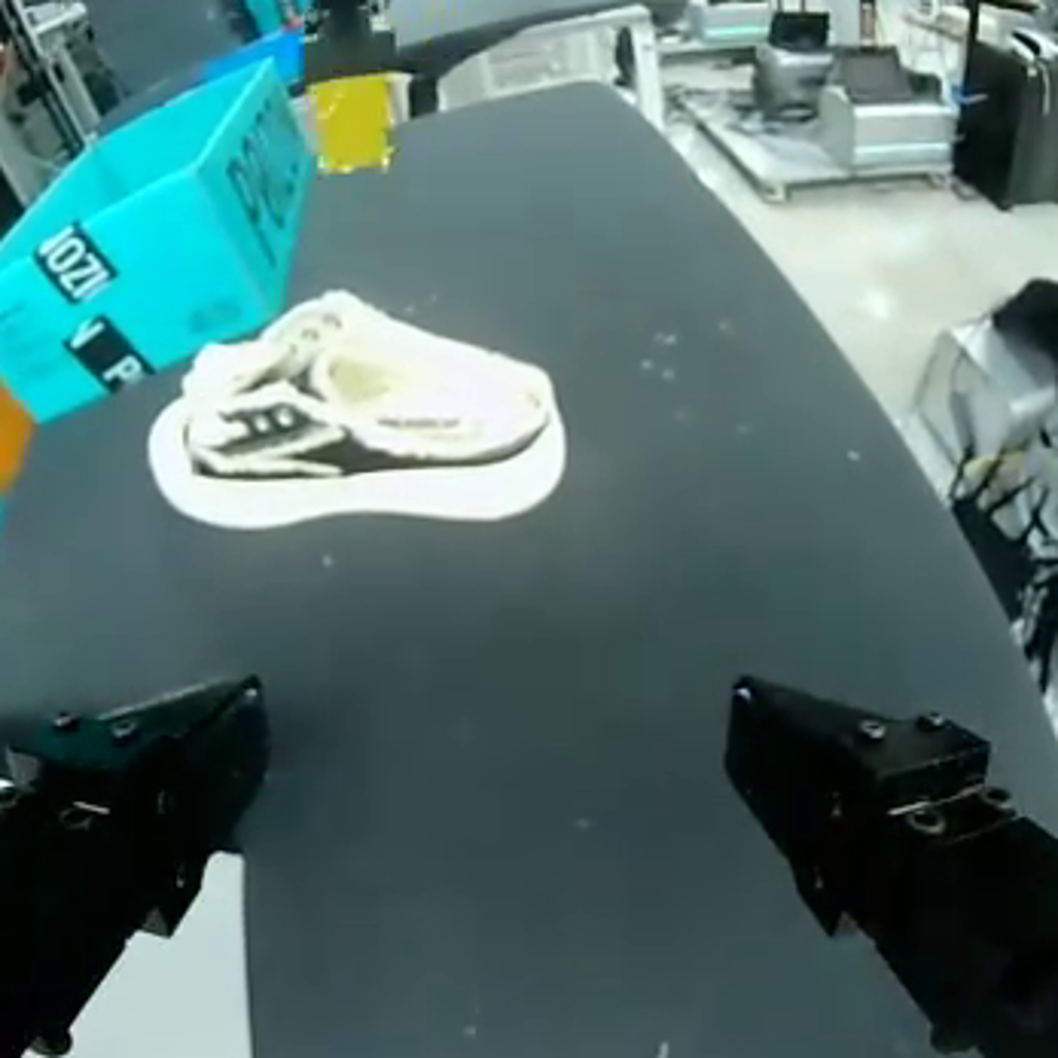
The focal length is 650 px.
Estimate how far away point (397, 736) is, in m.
0.273
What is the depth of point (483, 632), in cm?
29.8
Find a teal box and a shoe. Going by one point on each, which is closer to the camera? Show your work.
Teal box: pixel (153, 251), depth ≈ 43.3 cm
Shoe: pixel (349, 410), depth ≈ 29.4 cm
Compare the depths: 29.4 < 43.3
Closer: shoe
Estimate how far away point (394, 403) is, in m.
0.363
